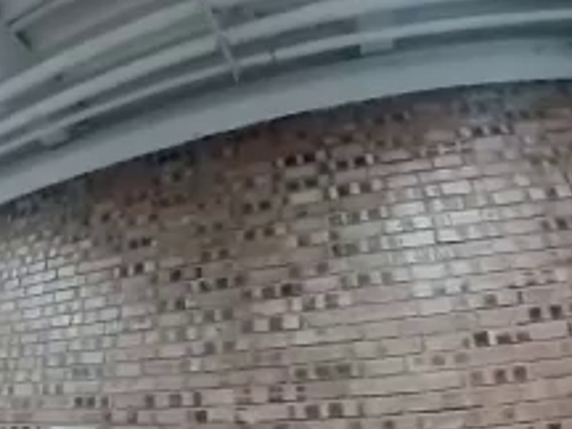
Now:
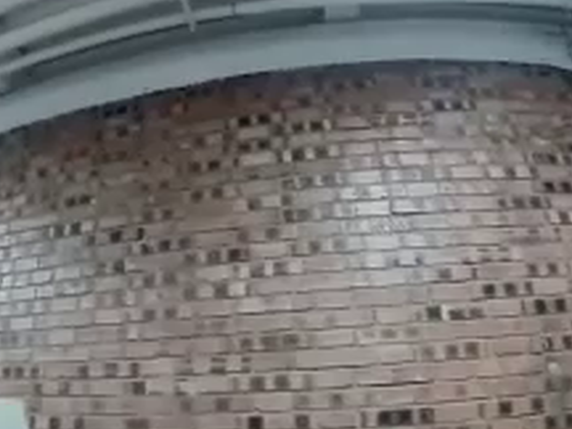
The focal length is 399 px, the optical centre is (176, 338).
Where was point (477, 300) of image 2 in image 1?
[524, 324]
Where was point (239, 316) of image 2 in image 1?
[294, 348]
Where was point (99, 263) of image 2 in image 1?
[161, 301]
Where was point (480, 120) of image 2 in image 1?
[519, 143]
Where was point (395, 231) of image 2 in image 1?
[441, 260]
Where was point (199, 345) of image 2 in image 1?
[257, 376]
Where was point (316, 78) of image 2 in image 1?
[356, 113]
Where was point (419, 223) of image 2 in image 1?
[464, 251]
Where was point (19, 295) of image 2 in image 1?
[89, 331]
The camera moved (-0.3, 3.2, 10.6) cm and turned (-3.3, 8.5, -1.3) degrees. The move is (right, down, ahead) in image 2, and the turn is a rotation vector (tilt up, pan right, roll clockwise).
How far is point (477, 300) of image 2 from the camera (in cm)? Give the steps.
In image 1: (524, 324)
Lens distortion: too large to triangulate
Estimated depth ≈ 107.2 cm
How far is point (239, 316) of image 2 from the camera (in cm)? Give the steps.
In image 1: (294, 348)
Lens distortion: small
Without the rotation = (294, 348) rotated by (3.3, -8.5, 1.3) degrees = (232, 327)
Shift in y = 327 - 316 = 11 px
Pixels from centre = 327 - 338 = -11 px
Depth = (focal length × move down - pixels from centre × move ahead) / shift = (399 × 3.2 - (-11) × 10.6) / 11 = (1276.8 - (-116.6)) / 11 = 1393.4 / 11 = 126.7 cm
